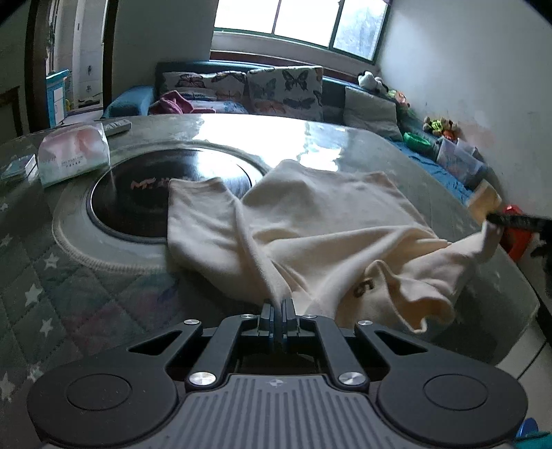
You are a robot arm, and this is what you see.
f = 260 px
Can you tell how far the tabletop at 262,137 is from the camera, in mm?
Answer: The tabletop at 262,137 sits about 489 millimetres away.
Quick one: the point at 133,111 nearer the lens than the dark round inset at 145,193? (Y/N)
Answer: N
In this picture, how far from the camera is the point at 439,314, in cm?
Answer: 18.6 centimetres.
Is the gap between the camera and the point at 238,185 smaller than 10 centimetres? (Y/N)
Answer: N
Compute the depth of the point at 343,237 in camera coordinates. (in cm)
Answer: That's 23.6 centimetres.
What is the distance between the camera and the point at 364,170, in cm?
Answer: Around 47.1 centimetres.
